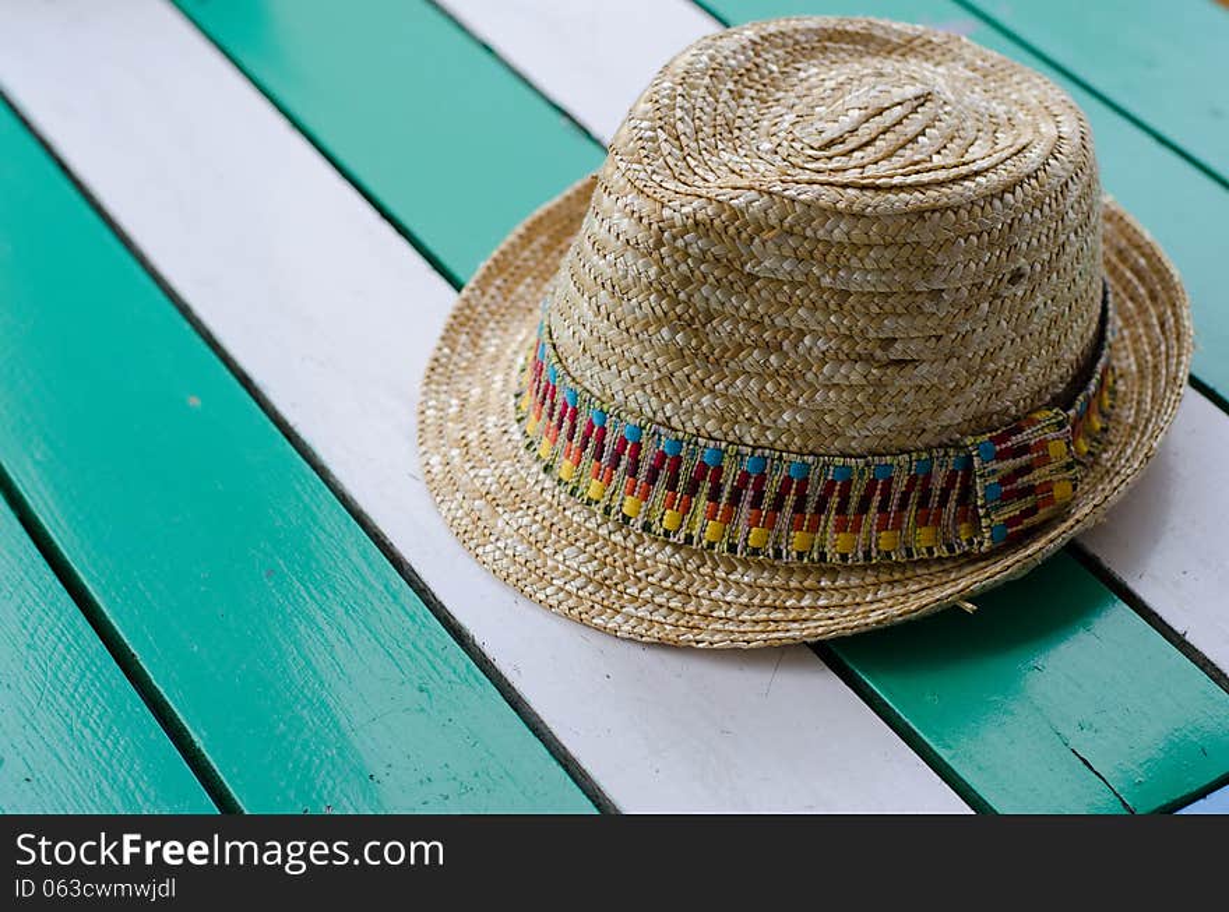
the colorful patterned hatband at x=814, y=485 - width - 36mm.
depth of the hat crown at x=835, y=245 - 772mm.
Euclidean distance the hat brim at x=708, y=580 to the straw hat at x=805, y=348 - 93mm.
